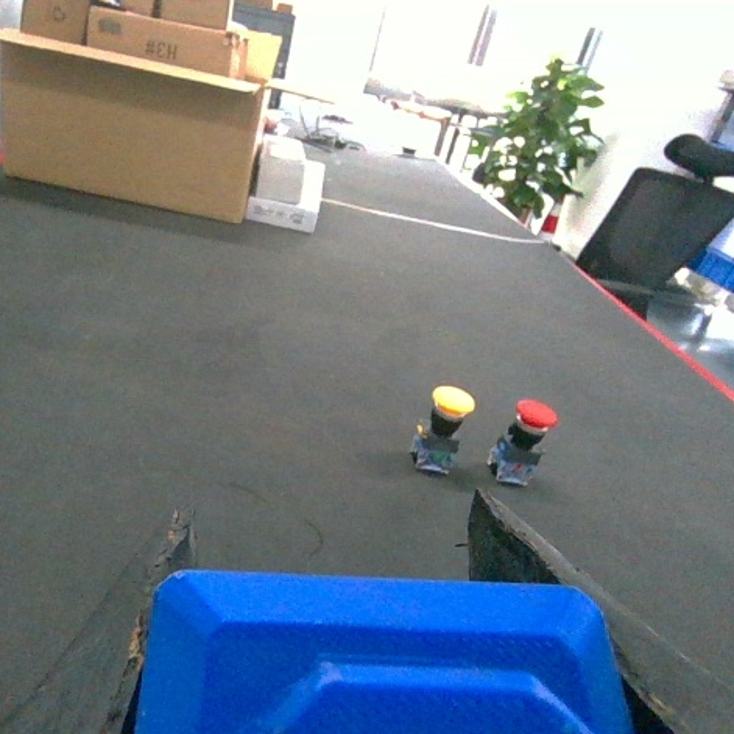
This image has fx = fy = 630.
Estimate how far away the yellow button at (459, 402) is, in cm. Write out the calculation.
Real size ≈ 3.8 cm
Edges: (434, 402), (474, 402)
Size in the image = 474 - 434 = 40 px
Distance from the camera = focal length * real size / size in the image = 630 * 3.8 / 40 = 59.9 cm
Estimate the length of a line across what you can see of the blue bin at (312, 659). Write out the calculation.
Real size ≈ 4.8 cm
Edges: (147, 659), (613, 659)
Size in the image = 613 - 147 = 466 px
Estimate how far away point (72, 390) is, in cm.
61.0
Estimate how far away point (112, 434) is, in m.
0.561
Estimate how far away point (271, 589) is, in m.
0.064
